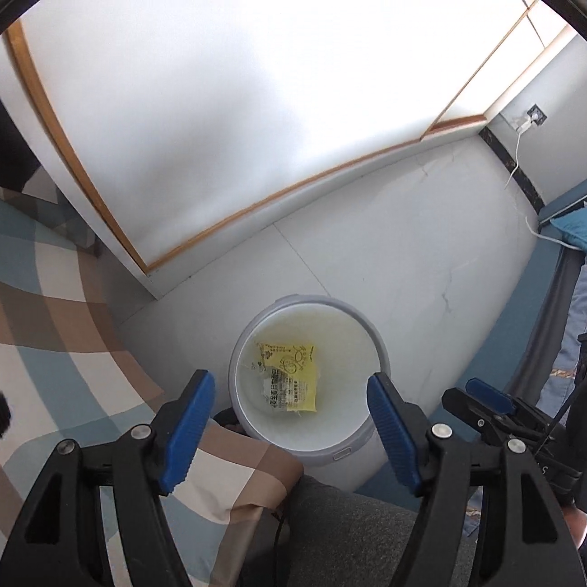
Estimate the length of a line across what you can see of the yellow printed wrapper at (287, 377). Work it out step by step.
Actual size ≈ 9.4 cm
Endpoints: (264, 377), (317, 378)
Size in pixels = sqrt((317 - 264)^2 + (378 - 377)^2) = 53 px
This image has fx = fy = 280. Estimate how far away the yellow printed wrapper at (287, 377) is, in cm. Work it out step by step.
Distance from the camera = focal length * actual size / size in pixels = 280 * 9.4 / 53 = 49.7 cm
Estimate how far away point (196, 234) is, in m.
0.42
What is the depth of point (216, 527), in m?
0.15
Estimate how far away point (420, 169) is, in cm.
75.1
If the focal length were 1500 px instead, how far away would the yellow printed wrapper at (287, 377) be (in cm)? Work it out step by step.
Distance from the camera = focal length * actual size / size in pixels = 1500 * 9.4 / 53 = 266.0 cm
